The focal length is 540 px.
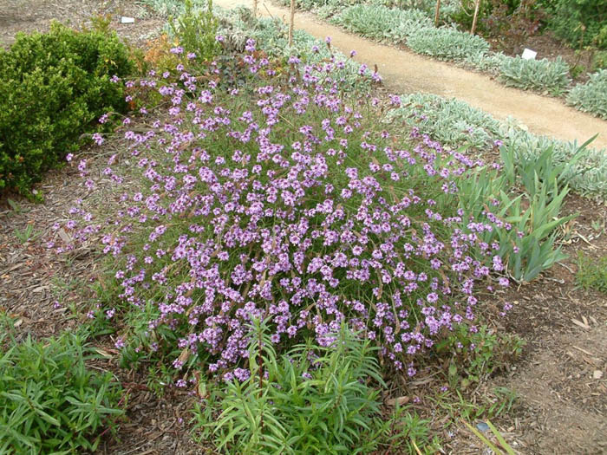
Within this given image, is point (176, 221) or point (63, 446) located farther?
point (176, 221)

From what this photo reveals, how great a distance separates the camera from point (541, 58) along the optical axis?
7340 mm

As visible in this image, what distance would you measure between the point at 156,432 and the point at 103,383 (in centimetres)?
37

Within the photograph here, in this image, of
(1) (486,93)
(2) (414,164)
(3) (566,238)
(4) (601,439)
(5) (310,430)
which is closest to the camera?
(5) (310,430)

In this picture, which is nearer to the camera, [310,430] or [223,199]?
[310,430]

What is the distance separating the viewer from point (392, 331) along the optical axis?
290cm

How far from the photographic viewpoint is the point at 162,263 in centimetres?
319

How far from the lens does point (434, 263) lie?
2764 millimetres

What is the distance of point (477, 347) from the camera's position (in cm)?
298

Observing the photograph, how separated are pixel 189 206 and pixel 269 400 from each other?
119 cm

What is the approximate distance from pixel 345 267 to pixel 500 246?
1.25m

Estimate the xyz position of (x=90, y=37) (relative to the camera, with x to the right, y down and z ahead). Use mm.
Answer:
(-2047, -1826, 5203)

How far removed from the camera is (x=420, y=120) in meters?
3.61

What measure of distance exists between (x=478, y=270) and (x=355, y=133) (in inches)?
44.4

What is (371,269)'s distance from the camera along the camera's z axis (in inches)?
117

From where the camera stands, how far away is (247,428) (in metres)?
2.38

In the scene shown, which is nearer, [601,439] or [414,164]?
[601,439]

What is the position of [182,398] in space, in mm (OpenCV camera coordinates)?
(-640, 904, 2865)

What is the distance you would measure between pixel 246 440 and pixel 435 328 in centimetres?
106

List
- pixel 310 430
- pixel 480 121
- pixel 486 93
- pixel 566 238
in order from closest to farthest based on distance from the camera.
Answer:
pixel 310 430 < pixel 566 238 < pixel 480 121 < pixel 486 93

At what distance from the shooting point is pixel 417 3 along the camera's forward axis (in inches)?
347

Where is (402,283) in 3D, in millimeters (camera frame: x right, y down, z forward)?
(524, 298, 2857)

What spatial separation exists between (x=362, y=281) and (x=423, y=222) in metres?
0.54
